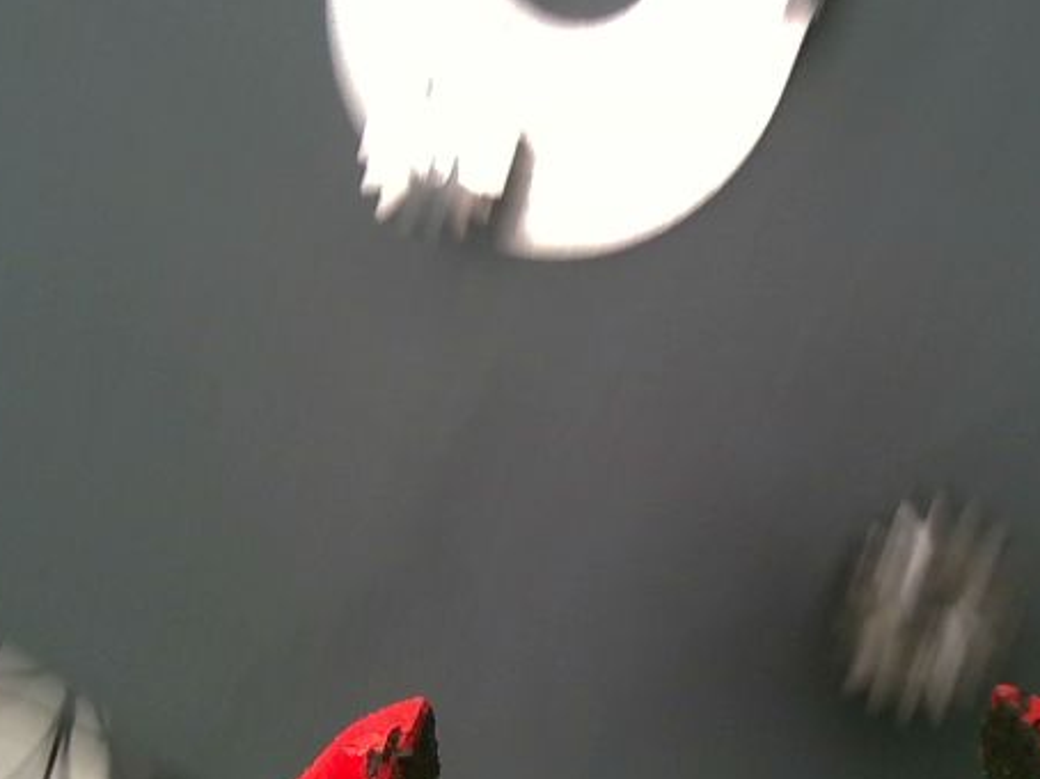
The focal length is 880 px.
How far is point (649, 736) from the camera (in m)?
0.271
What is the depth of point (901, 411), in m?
0.255
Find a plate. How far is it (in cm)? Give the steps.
Pixel: (647, 111)
Edges: (344, 104), (777, 104)
Apparent span = 777 − 344 = 433 px
Real span ≈ 11.9 cm
Distance from the camera = focal length × real span ÷ apparent span = 880 × 11.9 ÷ 433 = 24.2 cm
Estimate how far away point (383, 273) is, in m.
0.245
